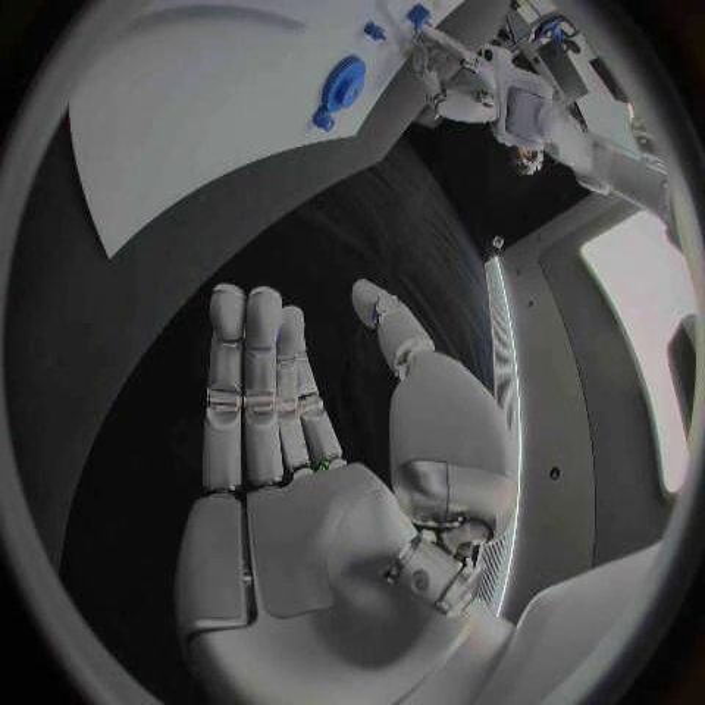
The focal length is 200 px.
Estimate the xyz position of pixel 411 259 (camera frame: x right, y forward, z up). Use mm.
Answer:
(406, 1173, 465)

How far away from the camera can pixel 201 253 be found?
0.184 metres

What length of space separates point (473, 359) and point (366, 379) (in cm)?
119.0

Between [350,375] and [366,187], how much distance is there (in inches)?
38.53

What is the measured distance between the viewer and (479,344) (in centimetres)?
162.0

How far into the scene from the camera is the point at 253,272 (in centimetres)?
58.4

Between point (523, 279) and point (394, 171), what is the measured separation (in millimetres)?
2041

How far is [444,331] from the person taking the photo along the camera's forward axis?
1201mm

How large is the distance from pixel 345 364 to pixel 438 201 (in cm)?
223.8

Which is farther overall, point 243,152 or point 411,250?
point 411,250

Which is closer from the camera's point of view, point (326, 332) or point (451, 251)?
point (326, 332)

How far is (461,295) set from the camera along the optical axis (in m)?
1.600

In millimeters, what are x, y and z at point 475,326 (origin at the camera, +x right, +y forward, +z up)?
(1199, 1645, 180)

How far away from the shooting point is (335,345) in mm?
704

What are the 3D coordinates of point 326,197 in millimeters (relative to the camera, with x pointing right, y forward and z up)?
(-102, 854, 595)

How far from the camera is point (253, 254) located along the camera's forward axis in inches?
23.38

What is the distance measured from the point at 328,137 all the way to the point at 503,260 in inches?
136.98

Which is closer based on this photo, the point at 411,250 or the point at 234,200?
the point at 234,200

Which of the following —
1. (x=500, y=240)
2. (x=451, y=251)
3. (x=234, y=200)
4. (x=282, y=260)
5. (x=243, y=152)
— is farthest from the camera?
(x=500, y=240)

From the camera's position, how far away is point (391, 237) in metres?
1.093

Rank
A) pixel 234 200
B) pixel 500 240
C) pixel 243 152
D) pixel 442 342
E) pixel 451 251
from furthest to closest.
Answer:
pixel 500 240
pixel 451 251
pixel 442 342
pixel 234 200
pixel 243 152

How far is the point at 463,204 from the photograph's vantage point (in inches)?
97.35

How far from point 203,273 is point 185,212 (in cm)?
10.3
